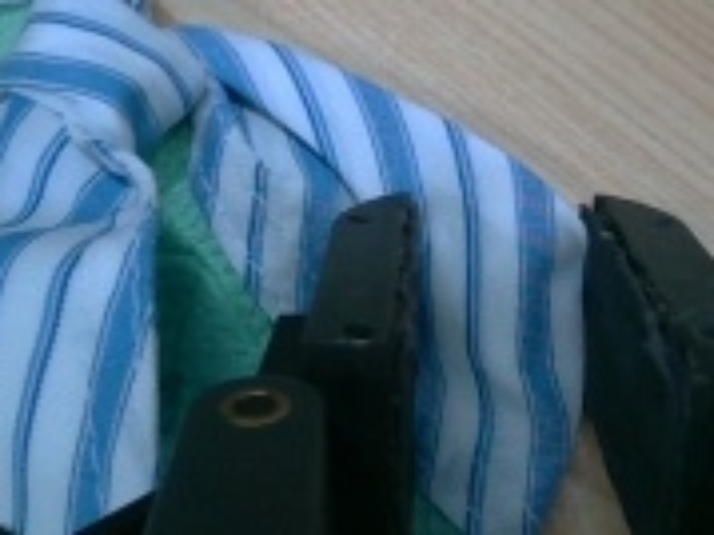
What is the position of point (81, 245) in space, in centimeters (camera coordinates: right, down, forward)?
(-2.8, -0.2, 9.1)

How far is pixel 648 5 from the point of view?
0.120 metres

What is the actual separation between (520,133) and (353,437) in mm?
59

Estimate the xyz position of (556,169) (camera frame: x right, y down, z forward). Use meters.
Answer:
(0.027, -0.013, 0.116)

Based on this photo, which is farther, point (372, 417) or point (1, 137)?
point (1, 137)

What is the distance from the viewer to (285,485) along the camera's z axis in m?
0.062

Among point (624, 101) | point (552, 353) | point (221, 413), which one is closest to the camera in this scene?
point (221, 413)

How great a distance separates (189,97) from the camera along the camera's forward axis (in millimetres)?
102

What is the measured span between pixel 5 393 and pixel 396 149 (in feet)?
0.156

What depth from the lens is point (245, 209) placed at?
0.327 ft

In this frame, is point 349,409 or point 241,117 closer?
point 349,409

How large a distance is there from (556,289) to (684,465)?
27mm

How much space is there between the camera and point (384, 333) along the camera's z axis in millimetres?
73

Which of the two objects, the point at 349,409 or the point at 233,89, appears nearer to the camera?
the point at 349,409

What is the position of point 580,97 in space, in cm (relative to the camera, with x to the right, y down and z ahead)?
(3.1, -2.4, 11.8)

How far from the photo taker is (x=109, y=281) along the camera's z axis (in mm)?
90

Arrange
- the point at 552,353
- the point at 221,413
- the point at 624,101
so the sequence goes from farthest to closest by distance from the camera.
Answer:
the point at 624,101 > the point at 552,353 > the point at 221,413

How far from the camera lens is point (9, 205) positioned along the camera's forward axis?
0.099m

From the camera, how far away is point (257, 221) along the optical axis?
99 mm

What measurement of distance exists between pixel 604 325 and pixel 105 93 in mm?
60

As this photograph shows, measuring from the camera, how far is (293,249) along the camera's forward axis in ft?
0.323

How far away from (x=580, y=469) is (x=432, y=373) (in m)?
0.019
